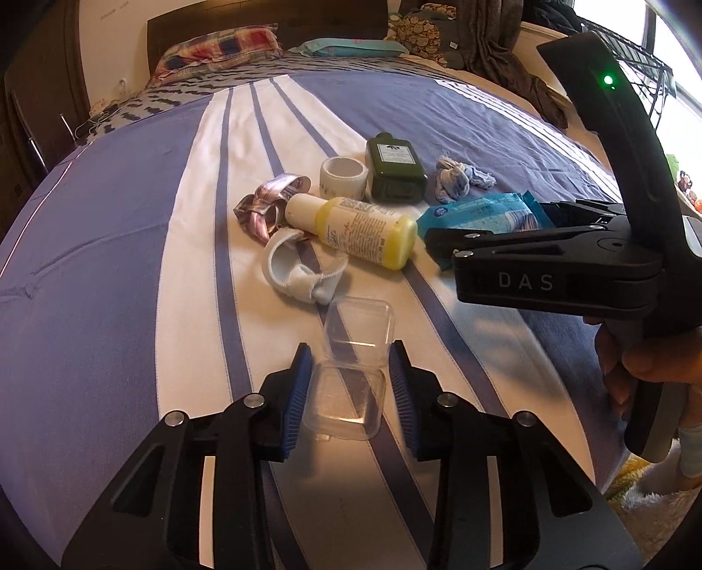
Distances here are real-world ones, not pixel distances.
Q1. What is the distance between the point at column 417, row 196 and the point at column 325, row 228, measured point to point? Answer in a sentence.
A1. Between the point at column 417, row 196 and the point at column 325, row 228, the distance is 80 millimetres.

Q2. Hey, which is nearer the camera, the point at column 325, row 228 or the point at column 238, row 335? Answer in a sentence.
A2. The nearer to the camera, of the point at column 325, row 228 and the point at column 238, row 335, is the point at column 238, row 335.

Q3. What depth does the camera see the point at column 198, row 347 at? Answer in a sentence.
A3. Relative to the camera, the point at column 198, row 347 sits at a depth of 119 millimetres.

Q4. is the point at column 479, row 70 more distant from the lens than the point at column 220, row 295
Write 1 for yes and 0 for no.
A4. 1

